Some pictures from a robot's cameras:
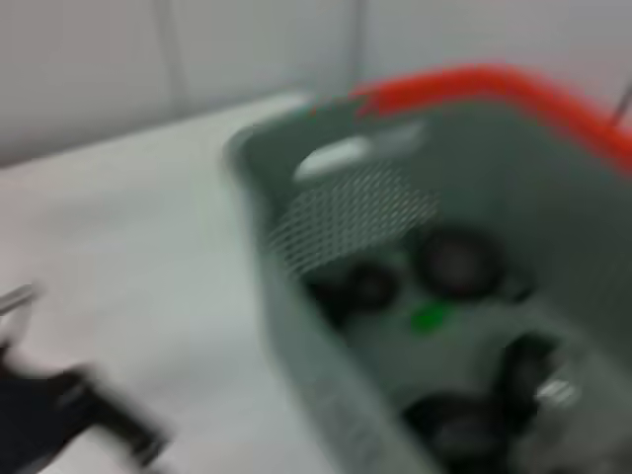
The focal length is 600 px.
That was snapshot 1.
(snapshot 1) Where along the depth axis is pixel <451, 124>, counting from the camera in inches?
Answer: 18.9 inches
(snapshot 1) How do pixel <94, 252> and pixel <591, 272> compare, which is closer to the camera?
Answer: pixel <591, 272>
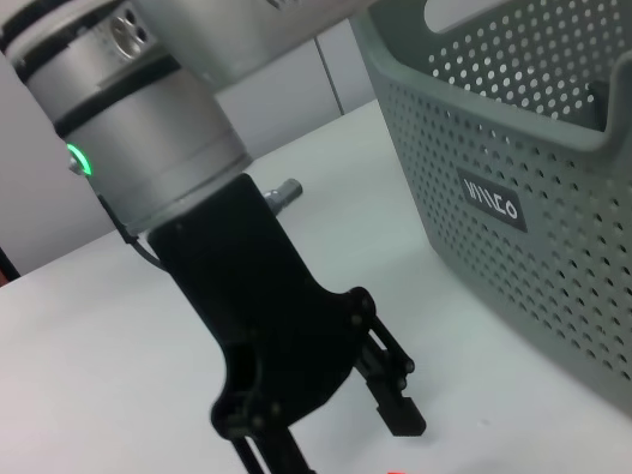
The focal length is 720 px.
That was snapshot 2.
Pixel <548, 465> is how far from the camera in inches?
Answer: 12.8 inches
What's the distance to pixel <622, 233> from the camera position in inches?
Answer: 10.1 inches
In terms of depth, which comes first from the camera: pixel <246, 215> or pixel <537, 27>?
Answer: pixel <246, 215>
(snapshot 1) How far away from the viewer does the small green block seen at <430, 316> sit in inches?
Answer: 21.0 inches
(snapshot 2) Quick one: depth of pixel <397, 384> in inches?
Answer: 13.6 inches
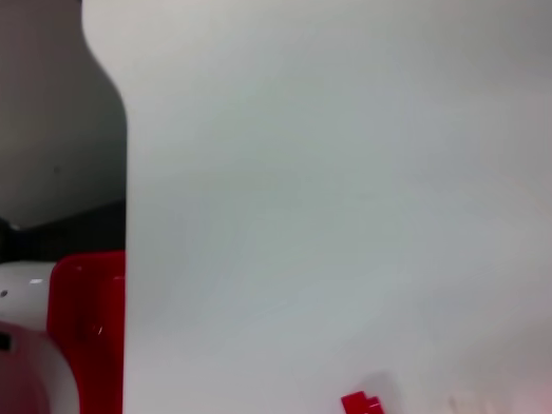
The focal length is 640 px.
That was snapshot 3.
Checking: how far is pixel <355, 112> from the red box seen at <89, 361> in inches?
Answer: 22.0 inches
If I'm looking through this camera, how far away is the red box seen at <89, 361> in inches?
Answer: 28.9 inches
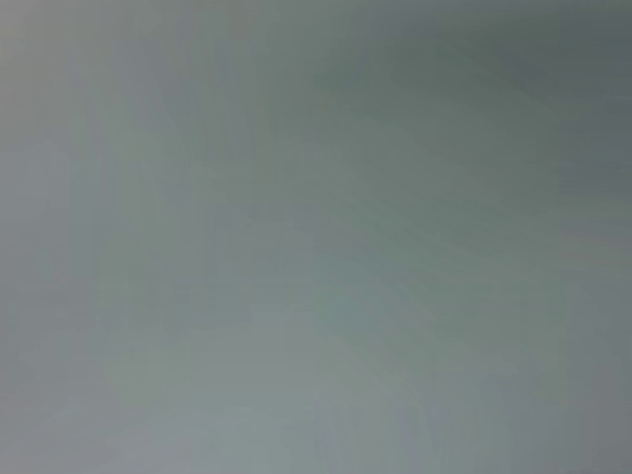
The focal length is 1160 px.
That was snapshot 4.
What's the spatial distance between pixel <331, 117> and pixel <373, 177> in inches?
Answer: 0.7 inches
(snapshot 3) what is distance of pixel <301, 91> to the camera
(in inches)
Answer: 11.6 inches
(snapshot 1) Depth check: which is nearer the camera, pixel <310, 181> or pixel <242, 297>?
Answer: pixel <310, 181>
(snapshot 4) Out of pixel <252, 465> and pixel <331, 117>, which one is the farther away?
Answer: pixel <331, 117>
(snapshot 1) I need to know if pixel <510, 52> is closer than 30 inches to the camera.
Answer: yes
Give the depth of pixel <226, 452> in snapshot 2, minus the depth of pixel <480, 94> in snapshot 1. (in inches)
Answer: -2.5 inches
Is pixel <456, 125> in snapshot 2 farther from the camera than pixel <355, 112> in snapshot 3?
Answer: yes
